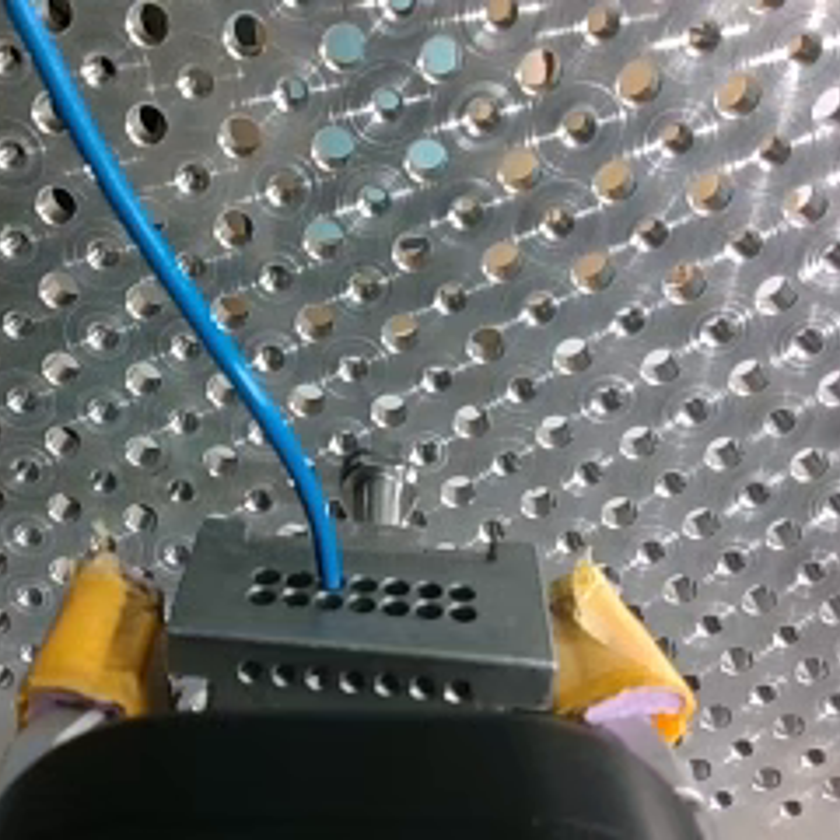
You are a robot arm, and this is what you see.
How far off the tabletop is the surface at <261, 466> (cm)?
0.0

